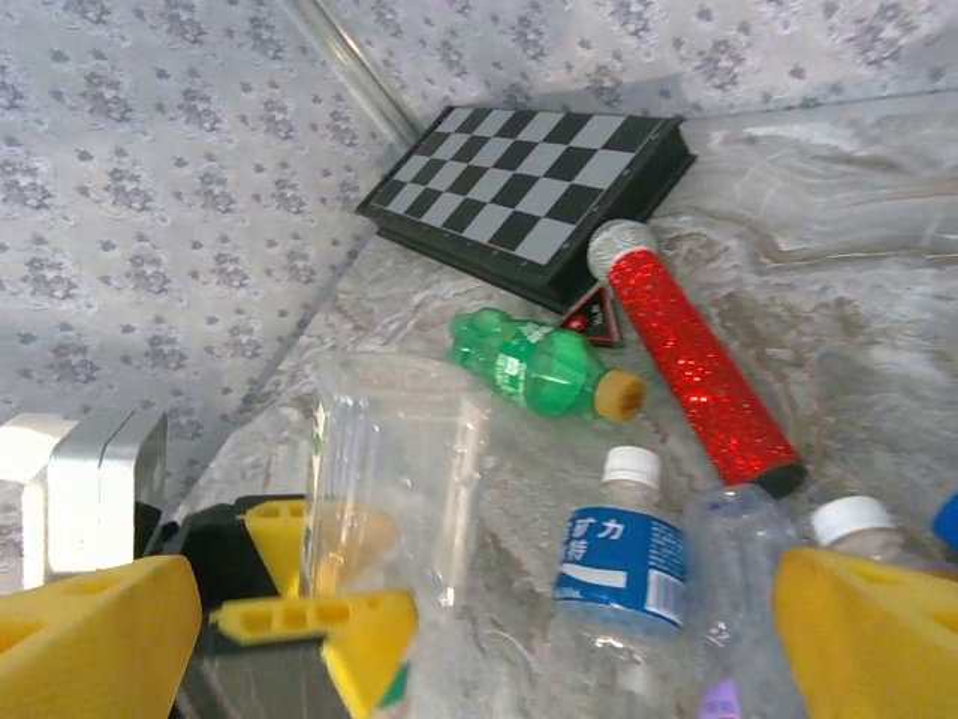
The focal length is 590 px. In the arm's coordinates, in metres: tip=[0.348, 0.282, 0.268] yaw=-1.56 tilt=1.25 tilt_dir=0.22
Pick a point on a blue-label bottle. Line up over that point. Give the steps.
Blue-label bottle: pixel (630, 556)
Spot straight below the gripper: below the image
Error right in the image ≈ -0.033 m
Error up in the image ≈ 0.082 m
Image right, in the arm's axes = (cos(yaw), sin(yaw)) = (cos(-1.56), sin(-1.56)) = (0.011, -1.000)
Image up, in the arm's axes = (-sin(yaw), cos(yaw)) = (1.000, 0.011)
Move = error right × image right + error up × image up = -0.033 × (0.011, -1.000) + 0.082 × (1.000, 0.011) = (0.082, 0.034) m
Goal = tip + move = (0.348, 0.282) + (0.082, 0.034) = (0.430, 0.316) m
Distance to move = √(0.082² + 0.034²) = 0.089 m
Lined up to begin with (within 0.02 m)? 0.089 ≥ 0.02, so no
